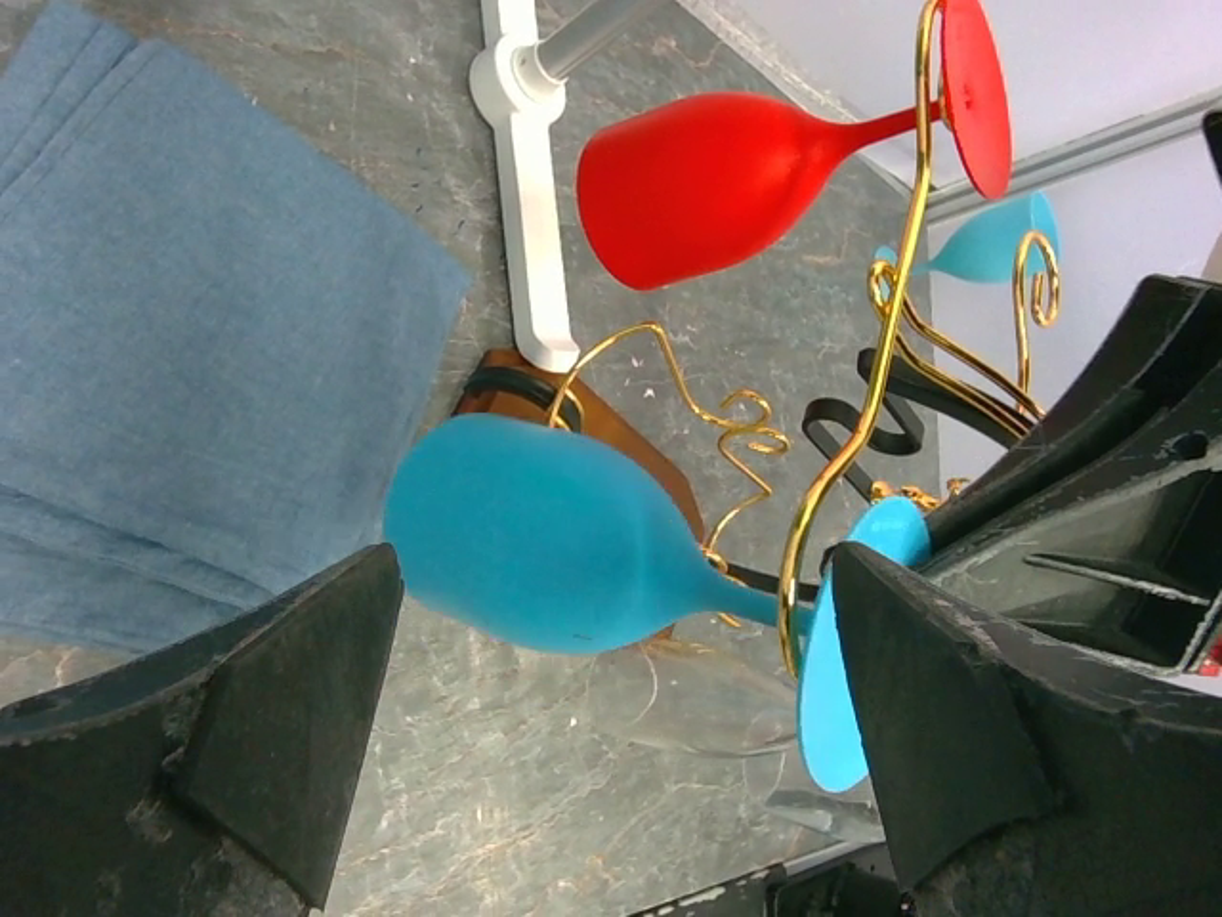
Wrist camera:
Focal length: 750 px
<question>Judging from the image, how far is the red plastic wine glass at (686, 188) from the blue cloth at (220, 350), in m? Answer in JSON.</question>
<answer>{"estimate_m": 0.216}</answer>
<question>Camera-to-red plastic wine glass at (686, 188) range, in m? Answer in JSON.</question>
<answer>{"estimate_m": 0.318}</answer>
